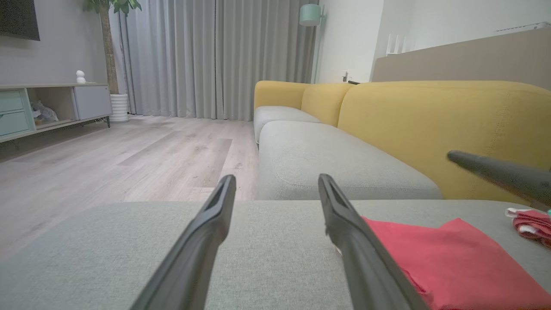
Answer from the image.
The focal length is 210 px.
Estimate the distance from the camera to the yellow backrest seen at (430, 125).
800 mm

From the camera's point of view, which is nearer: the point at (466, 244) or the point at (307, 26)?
The point at (466, 244)

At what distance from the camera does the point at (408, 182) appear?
651 mm

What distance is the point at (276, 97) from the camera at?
2799 mm

